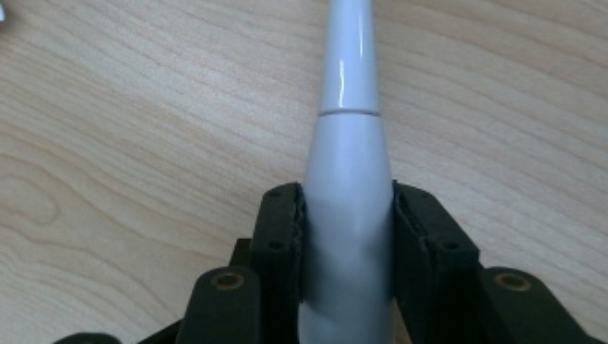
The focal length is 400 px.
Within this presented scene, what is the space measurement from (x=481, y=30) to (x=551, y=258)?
2.77 inches

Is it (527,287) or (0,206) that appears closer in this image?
(527,287)

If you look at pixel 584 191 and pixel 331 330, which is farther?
pixel 584 191

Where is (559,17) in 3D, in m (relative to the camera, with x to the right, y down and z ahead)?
(0.077, -0.046, 0.121)

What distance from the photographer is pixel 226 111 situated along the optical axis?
0.13m

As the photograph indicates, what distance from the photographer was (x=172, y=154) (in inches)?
5.01

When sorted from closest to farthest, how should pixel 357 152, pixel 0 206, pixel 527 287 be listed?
pixel 527 287
pixel 357 152
pixel 0 206

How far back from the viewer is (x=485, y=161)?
0.12 meters

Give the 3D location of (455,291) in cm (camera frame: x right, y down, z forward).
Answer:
(2.8, 2.2, 7.1)

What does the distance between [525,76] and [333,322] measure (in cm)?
9.2

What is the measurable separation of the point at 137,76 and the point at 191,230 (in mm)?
53

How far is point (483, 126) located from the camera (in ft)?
0.39

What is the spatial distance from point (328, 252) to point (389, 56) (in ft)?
0.22

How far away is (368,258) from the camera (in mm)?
86

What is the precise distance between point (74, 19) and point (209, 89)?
0.05 metres

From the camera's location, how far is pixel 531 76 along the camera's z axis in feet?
0.39

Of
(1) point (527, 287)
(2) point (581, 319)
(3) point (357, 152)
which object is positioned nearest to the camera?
(1) point (527, 287)

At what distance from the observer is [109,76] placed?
0.435ft

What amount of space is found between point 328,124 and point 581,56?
8.5 centimetres

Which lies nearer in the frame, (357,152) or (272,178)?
(357,152)

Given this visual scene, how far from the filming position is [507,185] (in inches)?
4.58

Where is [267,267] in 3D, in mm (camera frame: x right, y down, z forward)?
(-7, 17, 73)

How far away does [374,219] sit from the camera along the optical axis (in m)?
0.09
